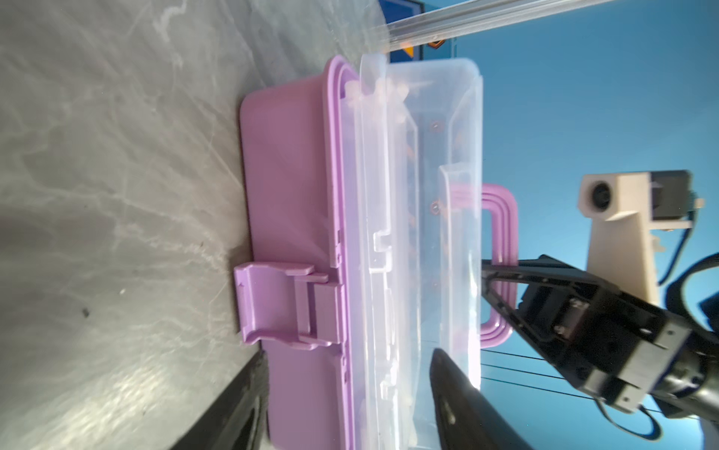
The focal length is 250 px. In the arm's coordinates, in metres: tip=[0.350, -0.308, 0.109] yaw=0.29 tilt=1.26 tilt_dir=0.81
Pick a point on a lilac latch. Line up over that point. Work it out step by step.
Lilac latch: pixel (272, 308)
Where the gripper would land: (173, 333)
Offset right in the image ≈ 0.041 m
Offset up in the image ≈ 0.002 m
Image right, in the arm's axes = (cos(yaw), sin(yaw)) = (cos(0.29), sin(0.29)) = (0.958, 0.286)
Image up, in the arm's axes = (-sin(yaw), cos(yaw)) = (-0.286, 0.958)
Move = offset right · image right + offset up · image up = 0.041 · (0.958, 0.286) + 0.002 · (-0.286, 0.958) = (0.039, 0.014) m
New position = tip + move = (0.350, -0.308) + (0.039, 0.014) = (0.389, -0.294) m
Distance to move = √(0.039² + 0.014²) = 0.041 m
Lined up before moving (within 0.02 m)? 0.041 ≥ 0.02, so no
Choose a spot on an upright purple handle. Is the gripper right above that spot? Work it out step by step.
Upright purple handle: pixel (501, 233)
Where the gripper would land: (173, 333)
Offset right in the image ≈ 0.130 m
Offset up in the image ≈ 0.044 m
Image right, in the arm's axes = (cos(yaw), sin(yaw)) = (cos(0.29), sin(0.29)) = (0.958, 0.286)
Image up, in the arm's axes = (-sin(yaw), cos(yaw)) = (-0.286, 0.958)
Move = offset right · image right + offset up · image up = 0.130 · (0.958, 0.286) + 0.044 · (-0.286, 0.958) = (0.112, 0.079) m
New position = tip + move = (0.350, -0.308) + (0.112, 0.079) = (0.462, -0.229) m
Distance to move = √(0.112² + 0.079²) = 0.137 m
Lined up (within 0.02 m)? 0.137 ≥ 0.02, so no
